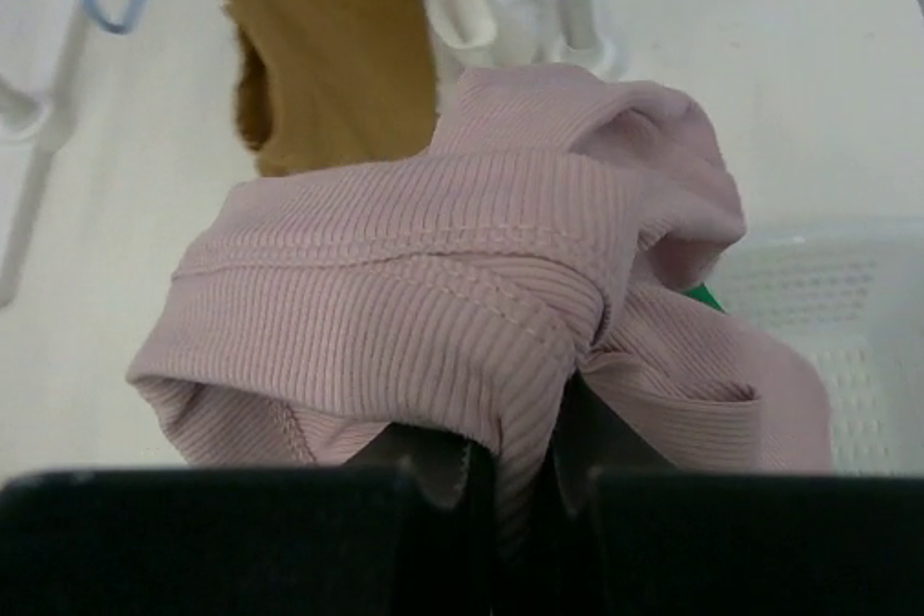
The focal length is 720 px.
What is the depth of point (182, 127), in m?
0.644
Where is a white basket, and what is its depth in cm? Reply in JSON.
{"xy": [912, 333], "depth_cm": 45.3}
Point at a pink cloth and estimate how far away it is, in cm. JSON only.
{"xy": [436, 287], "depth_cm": 9.7}
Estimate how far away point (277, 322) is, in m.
0.103
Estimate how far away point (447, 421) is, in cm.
9.1
